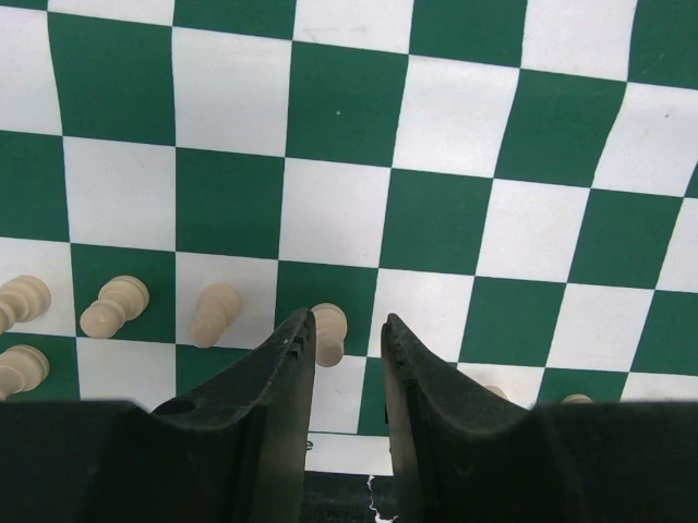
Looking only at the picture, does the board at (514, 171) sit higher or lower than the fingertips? Higher.
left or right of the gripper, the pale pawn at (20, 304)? Left.
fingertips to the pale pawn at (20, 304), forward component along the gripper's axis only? 0.010 m.
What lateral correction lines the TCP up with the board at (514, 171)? Right 0.059 m.
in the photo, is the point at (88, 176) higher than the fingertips Yep.
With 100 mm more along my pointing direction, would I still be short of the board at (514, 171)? Nope.
